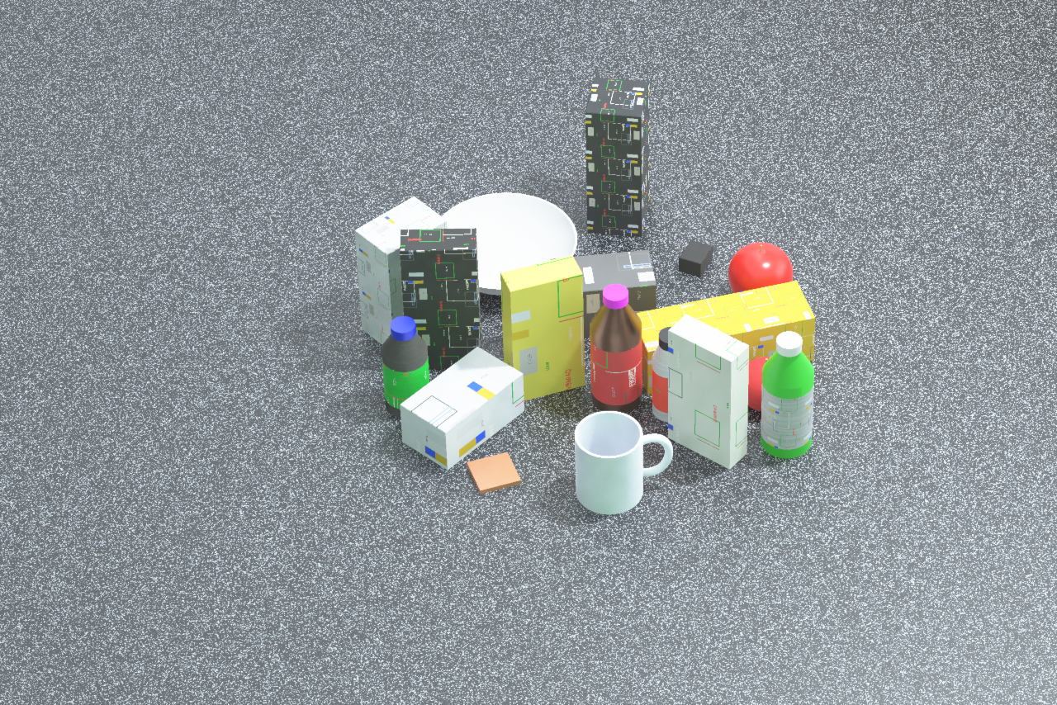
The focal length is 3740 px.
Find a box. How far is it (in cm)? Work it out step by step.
Pixel: (544, 325)
Opposite edges: (503, 329), (583, 326)
Size in pixels = sqrt((583 - 503)^2 + (329 - 326)^2) = 80 px
Actual size ≈ 9.9 cm
Distance from the camera = focal length * actual size / size in pixels = 3740 * 9.9 / 80 = 462.8 cm
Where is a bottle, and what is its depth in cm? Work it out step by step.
Pixel: (616, 353)
Opposite edges: (590, 348), (642, 348)
Size in pixels = 642 - 590 = 52 px
Actual size ≈ 6.1 cm
Distance from the camera = focal length * actual size / size in pixels = 3740 * 6.1 / 52 = 438.7 cm
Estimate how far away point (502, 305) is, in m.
4.459
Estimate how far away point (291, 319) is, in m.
4.648
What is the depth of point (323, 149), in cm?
489.2
